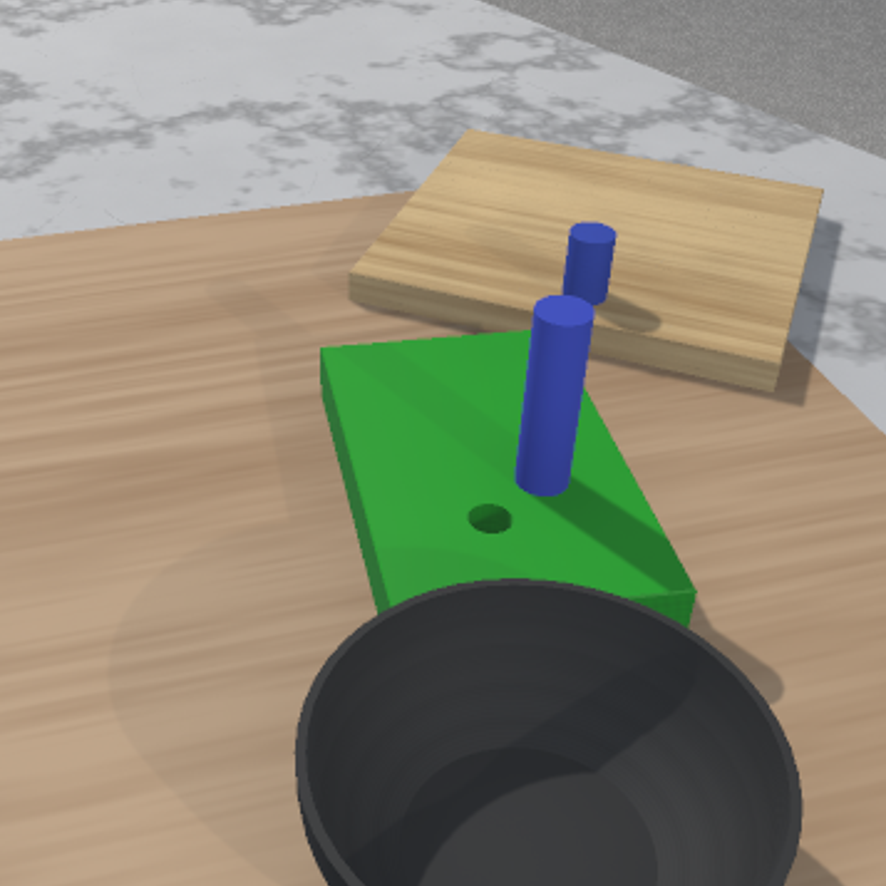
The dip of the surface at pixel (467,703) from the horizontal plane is 41°.
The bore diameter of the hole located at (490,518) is 0.5 inches.
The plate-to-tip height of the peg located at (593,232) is 0.9 inches.
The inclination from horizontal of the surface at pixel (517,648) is 63°.
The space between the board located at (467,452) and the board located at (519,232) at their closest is 0.7 inches.
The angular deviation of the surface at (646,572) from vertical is 90°.
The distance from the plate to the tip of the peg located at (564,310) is 2.1 inches.
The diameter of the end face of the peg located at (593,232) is 0.6 inches.
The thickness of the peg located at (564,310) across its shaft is 0.6 inches.
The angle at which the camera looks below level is 37°.
